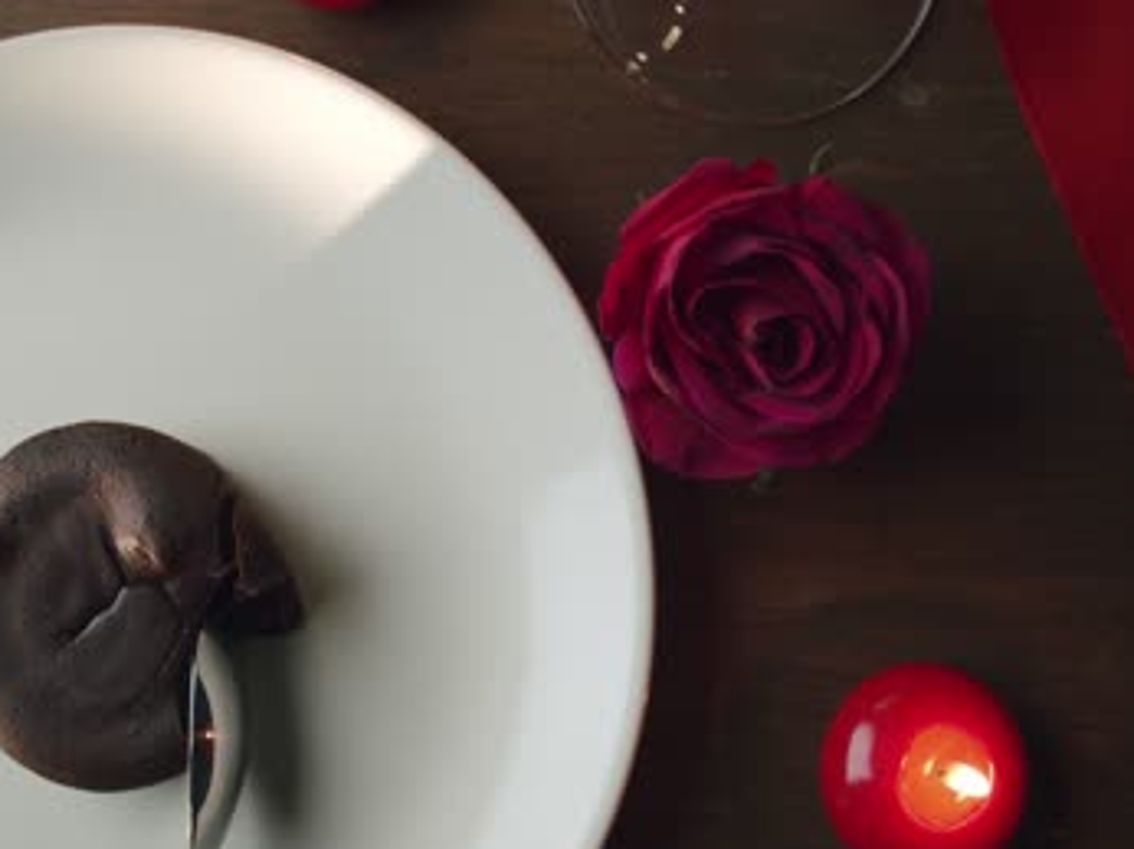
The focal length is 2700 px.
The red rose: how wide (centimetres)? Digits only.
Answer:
6.6
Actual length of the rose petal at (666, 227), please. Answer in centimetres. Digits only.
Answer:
4.5
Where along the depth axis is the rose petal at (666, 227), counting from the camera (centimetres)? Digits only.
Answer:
54.1
